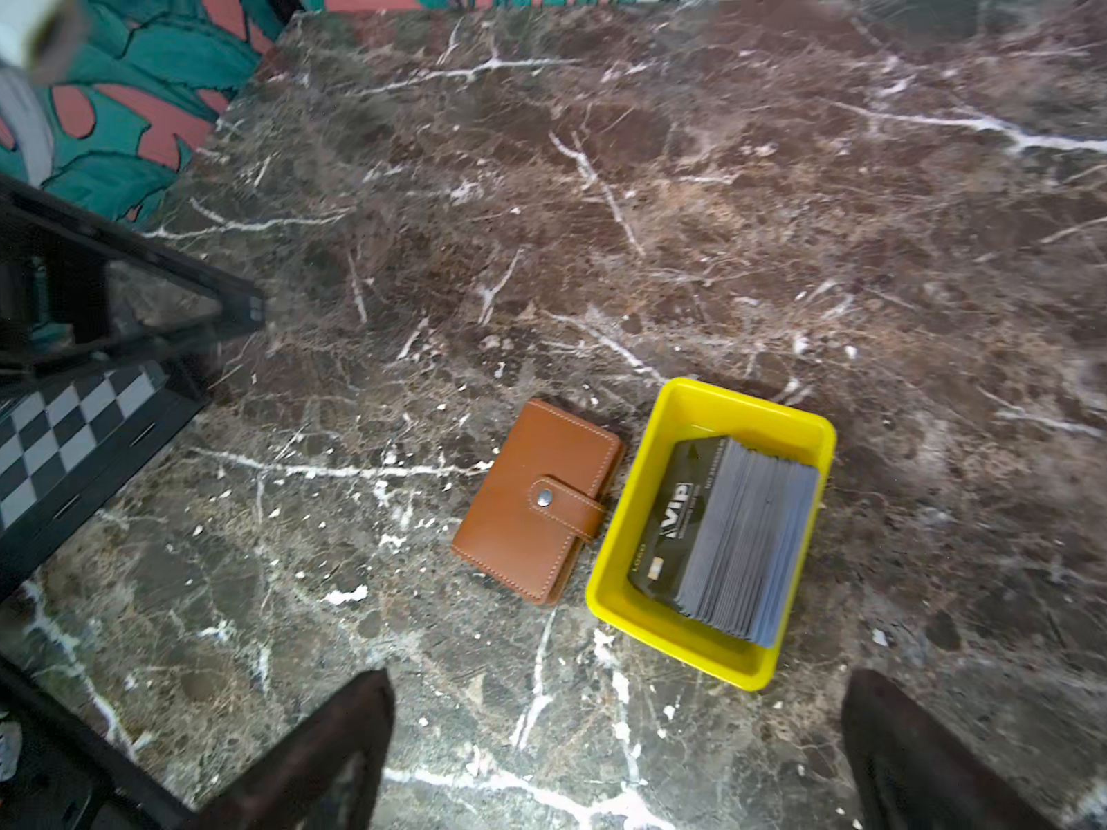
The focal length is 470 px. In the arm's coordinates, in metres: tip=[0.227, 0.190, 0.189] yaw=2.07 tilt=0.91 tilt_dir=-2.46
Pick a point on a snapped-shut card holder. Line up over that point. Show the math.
Snapped-shut card holder: at (537, 503)
Going straight down, the gripper lands at: (685, 670)
Gap right in the image ≈ -0.082 m
Gap up in the image ≈ 0.086 m
Image right, in the arm's axes = (cos(yaw), sin(yaw)) = (cos(2.07), sin(2.07)) = (-0.479, 0.878)
Image up, in the arm's axes = (-sin(yaw), cos(yaw)) = (-0.878, -0.479)
Move = gap right · image right + gap up · image up = -0.082 · (-0.479, 0.878) + 0.086 · (-0.878, -0.479) = (-0.036, -0.113) m
Target = tip + move = (0.227, 0.190) + (-0.036, -0.113) = (0.191, 0.077) m
Length of the move = √((-0.036)² + (-0.113)²) = 0.119 m
Lined up to begin with (within 0.02 m)? 0.119 ≥ 0.02, so no
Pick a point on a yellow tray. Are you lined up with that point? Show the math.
Yellow tray: at (627, 503)
Going straight down, the gripper lands at: (685, 670)
Gap right in the image ≈ -0.023 m
Gap up in the image ≈ 0.077 m
Image right, in the arm's axes = (cos(yaw), sin(yaw)) = (cos(2.07), sin(2.07)) = (-0.479, 0.878)
Image up, in the arm's axes = (-sin(yaw), cos(yaw)) = (-0.878, -0.479)
Move = gap right · image right + gap up · image up = -0.023 · (-0.479, 0.878) + 0.077 · (-0.878, -0.479) = (-0.057, -0.057) m
Target = tip + move = (0.227, 0.190) + (-0.057, -0.057) = (0.170, 0.133) m
Length of the move = √((-0.057)² + (-0.057)²) = 0.081 m
Lined up (within 0.02 m)? 0.081 ≥ 0.02, so no
